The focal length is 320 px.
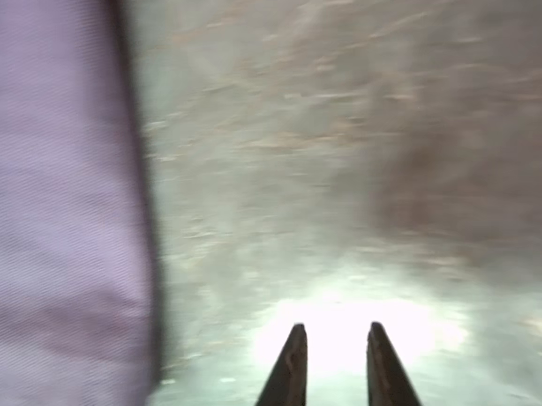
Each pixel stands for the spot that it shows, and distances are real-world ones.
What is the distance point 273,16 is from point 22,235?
0.171m

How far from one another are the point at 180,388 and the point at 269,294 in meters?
0.078

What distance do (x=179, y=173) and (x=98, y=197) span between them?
0.046 metres

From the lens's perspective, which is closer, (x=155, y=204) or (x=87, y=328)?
(x=155, y=204)

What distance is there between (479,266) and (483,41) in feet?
0.259

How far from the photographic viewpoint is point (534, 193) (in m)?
0.098

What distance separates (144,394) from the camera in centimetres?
19.7

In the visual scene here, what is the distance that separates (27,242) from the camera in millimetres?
199

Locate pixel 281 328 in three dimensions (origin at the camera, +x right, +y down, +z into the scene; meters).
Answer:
(0.006, 0.054, 0.157)

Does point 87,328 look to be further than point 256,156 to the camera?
Yes

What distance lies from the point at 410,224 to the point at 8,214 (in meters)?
0.205

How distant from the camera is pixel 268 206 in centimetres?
14.9

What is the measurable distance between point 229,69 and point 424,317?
0.132 metres

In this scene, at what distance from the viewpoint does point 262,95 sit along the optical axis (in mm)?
141

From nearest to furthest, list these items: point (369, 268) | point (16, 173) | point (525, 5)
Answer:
point (525, 5) < point (369, 268) < point (16, 173)

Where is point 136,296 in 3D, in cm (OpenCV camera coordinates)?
(-6.8, 4.5, 19.1)

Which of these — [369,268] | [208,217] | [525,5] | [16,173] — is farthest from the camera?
[16,173]

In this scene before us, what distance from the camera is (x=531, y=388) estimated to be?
0.111 m

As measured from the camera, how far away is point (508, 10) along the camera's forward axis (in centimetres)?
9.1

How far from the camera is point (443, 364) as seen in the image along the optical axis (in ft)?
0.410

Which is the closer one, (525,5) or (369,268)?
(525,5)

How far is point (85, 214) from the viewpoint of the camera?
0.186 m

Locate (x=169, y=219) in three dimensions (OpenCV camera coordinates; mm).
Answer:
(-49, 6, 176)
